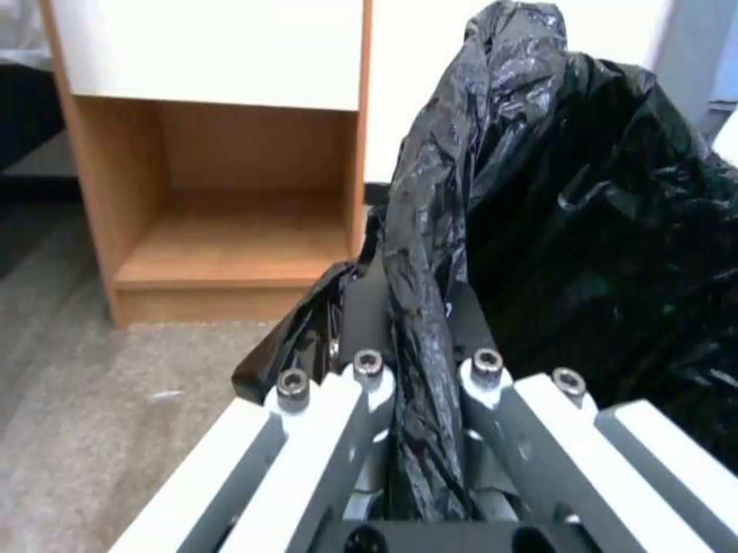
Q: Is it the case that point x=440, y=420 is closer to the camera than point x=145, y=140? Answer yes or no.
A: Yes
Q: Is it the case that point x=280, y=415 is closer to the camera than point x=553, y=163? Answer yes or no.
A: Yes
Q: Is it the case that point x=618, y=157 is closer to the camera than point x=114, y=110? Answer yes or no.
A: Yes
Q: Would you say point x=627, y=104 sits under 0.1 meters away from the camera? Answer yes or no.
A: No
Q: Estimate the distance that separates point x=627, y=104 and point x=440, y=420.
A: About 0.150 meters apart.
